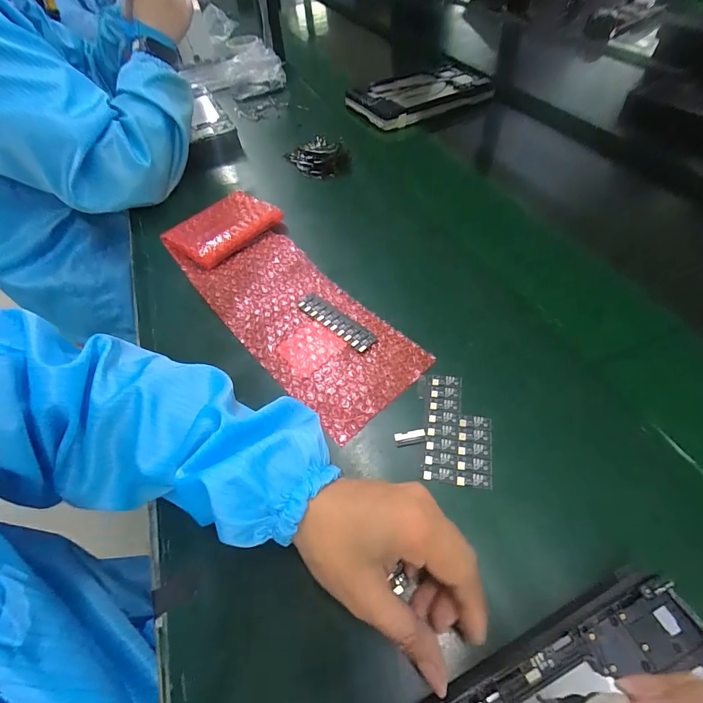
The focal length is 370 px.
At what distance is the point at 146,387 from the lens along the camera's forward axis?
25.5cm

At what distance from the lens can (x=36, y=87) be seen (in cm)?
43.9

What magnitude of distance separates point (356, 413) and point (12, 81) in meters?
0.548

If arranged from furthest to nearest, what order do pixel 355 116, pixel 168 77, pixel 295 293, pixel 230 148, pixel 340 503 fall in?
1. pixel 355 116
2. pixel 230 148
3. pixel 168 77
4. pixel 295 293
5. pixel 340 503

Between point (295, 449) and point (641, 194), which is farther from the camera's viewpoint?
point (641, 194)

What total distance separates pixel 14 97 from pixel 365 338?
1.601 feet

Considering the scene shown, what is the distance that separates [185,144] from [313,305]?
348 mm

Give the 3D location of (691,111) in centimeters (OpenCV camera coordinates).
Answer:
(60.3, -42.6, 65.1)

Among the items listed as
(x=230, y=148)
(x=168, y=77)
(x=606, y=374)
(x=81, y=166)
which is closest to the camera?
(x=606, y=374)

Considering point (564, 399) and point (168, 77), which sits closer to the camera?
point (564, 399)

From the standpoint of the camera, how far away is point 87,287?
64.1 centimetres

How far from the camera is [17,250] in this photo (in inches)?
22.84

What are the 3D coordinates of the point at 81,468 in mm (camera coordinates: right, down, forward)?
(-186, 81, 255)

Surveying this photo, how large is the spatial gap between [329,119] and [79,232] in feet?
1.660

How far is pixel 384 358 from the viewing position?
347mm

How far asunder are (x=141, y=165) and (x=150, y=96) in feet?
0.335

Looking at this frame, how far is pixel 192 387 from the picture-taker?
0.272 m

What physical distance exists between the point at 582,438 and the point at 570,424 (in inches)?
0.72

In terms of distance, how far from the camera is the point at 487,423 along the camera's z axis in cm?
30.2

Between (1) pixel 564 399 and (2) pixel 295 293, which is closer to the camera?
(1) pixel 564 399

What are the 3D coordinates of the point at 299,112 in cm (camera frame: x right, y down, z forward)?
(-10.1, -46.6, 71.8)

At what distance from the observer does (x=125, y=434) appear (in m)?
0.253

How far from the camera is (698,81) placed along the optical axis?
61.9cm
